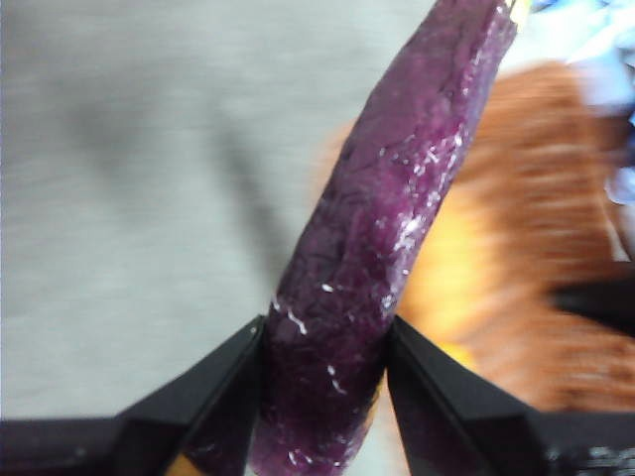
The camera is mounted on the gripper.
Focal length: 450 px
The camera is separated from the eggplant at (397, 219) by 14.1 centimeters.
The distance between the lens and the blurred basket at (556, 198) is 35.8 centimeters.
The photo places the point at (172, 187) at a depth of 35.7 centimeters.
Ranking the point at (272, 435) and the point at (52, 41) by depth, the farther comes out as the point at (52, 41).
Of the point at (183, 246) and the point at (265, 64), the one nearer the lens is the point at (183, 246).
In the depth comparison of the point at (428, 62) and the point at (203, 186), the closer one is the point at (428, 62).
